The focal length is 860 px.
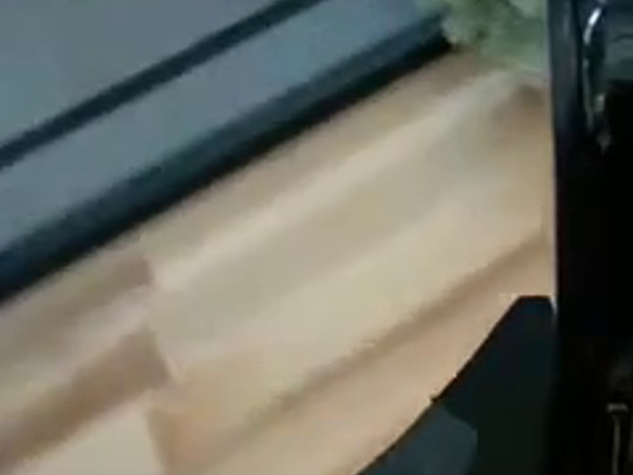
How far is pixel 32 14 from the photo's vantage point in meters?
2.11

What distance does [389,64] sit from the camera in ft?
1.67

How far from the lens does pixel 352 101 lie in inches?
20.00

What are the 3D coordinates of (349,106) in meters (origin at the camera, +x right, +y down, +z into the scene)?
(0.021, -0.077, 0.508)

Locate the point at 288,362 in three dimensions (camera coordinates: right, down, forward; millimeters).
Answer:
(-11, 60, 425)

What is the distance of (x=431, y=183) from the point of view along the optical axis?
18.06 inches

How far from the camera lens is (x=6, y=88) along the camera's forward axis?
6.663 feet

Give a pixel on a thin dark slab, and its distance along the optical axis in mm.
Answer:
(631,178), 62 mm

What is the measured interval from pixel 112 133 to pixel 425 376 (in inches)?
65.43

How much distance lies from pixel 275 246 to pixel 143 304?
0.07m

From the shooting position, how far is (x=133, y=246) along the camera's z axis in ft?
1.61

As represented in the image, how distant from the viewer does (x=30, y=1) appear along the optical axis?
2.13 m

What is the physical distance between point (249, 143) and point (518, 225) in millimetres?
165

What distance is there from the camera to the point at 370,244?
0.45 metres

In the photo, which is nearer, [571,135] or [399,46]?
[571,135]

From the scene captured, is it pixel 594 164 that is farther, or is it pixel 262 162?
pixel 262 162

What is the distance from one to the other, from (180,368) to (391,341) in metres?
0.10

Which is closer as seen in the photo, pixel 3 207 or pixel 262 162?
pixel 262 162
